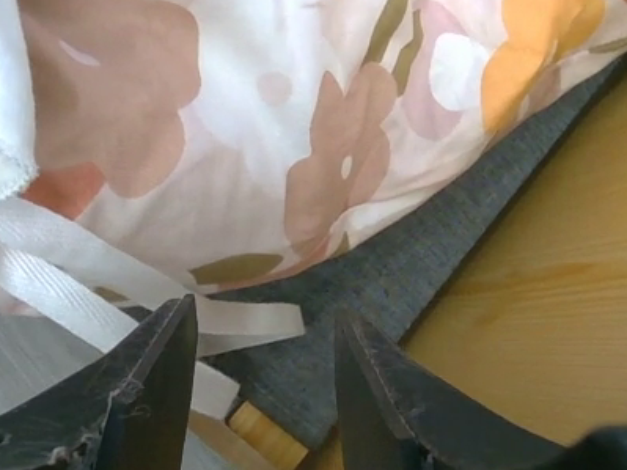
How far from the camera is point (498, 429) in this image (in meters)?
0.079

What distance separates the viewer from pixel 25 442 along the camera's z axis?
0.226 feet

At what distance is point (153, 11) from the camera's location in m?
0.164

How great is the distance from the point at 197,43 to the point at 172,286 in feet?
0.202

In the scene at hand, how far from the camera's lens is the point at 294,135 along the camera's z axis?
0.186 m

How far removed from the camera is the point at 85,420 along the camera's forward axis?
0.079m

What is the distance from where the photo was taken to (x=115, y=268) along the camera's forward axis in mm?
156

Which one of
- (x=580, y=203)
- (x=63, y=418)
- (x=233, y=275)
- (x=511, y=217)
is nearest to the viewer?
(x=63, y=418)

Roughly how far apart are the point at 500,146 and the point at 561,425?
5.86 inches

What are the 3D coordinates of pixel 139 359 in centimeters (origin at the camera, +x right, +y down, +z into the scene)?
(-2.7, 1.9, 10.3)

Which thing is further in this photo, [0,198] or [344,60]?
[344,60]

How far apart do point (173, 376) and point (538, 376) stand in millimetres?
116

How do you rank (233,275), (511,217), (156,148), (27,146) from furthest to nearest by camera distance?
(511,217), (233,275), (156,148), (27,146)

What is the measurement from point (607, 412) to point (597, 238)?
0.077 metres

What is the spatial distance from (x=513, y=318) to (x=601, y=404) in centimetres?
6.5

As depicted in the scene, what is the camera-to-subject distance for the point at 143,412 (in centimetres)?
8.8

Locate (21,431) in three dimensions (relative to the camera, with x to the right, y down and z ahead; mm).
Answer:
(-33, 22, 74)

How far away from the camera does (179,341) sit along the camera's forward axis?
122 millimetres

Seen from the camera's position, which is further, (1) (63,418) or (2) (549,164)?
(2) (549,164)

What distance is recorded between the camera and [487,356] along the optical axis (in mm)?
222

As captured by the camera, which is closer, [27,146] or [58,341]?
[27,146]

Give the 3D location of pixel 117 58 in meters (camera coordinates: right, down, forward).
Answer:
(-0.046, -0.041, 0.158)

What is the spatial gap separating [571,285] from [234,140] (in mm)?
115
